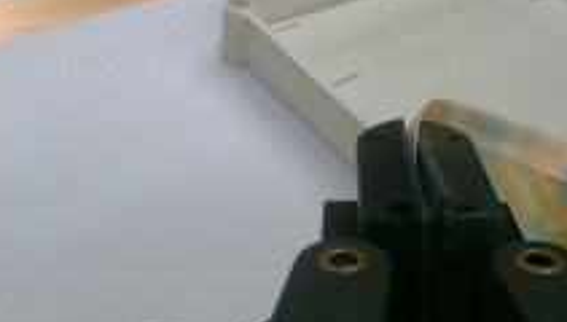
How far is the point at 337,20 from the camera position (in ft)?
1.273

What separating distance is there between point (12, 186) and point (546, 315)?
25.1cm

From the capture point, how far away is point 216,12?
1.234 ft

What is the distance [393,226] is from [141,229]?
196 mm

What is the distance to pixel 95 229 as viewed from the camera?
25.9cm

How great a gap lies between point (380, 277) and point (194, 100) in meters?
0.260

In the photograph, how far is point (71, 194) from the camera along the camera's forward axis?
269 millimetres

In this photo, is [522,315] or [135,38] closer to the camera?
[522,315]

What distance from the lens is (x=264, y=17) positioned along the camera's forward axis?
36.4cm

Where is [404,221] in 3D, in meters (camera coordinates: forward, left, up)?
(0.083, -0.018, -0.009)

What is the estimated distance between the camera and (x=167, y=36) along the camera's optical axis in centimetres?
35.2

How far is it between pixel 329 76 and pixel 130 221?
148 mm

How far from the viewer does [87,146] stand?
0.947 ft

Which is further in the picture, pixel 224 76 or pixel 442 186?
pixel 224 76

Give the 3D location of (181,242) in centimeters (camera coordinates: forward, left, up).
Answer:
(26.1, 4.3, -3.6)

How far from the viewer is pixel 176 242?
0.261 m

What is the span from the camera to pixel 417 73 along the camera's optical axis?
36.8cm

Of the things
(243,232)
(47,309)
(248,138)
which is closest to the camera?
(47,309)

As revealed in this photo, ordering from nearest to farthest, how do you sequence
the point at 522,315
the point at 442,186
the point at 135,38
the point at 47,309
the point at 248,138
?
the point at 522,315, the point at 442,186, the point at 47,309, the point at 248,138, the point at 135,38

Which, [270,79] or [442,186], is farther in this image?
[270,79]

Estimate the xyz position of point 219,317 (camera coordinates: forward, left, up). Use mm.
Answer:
(241, 25, -64)

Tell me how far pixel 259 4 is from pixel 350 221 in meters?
0.282

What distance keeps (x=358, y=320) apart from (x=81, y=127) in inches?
10.05
